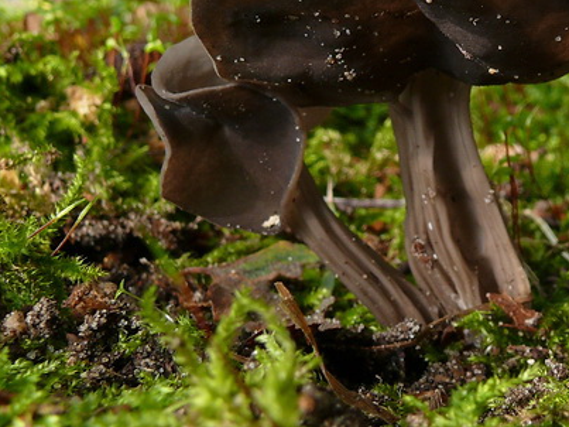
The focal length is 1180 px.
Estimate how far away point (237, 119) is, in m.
0.162
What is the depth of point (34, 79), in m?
0.205
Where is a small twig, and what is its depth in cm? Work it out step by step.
Location: (329, 376)
Opposite edges: (274, 284), (390, 423)
Apparent size = √((390 - 274)² + (423 - 284)²) = 181 px
Physical size ≈ 2.2 cm
Distance from the camera = focal length · physical size / apparent size = 1180 · 2.2 / 181 = 14.3 cm
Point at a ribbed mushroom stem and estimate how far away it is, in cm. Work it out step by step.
Location: (449, 198)
Opposite edges: (421, 74), (477, 303)
Apparent size = √((477 - 421)² + (303 - 74)²) = 236 px
Physical size ≈ 3.4 cm
Distance from the camera = focal length · physical size / apparent size = 1180 · 3.4 / 236 = 17.0 cm
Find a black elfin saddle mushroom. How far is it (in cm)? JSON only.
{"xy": [373, 45], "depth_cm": 15.3}
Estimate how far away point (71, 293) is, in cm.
16.3
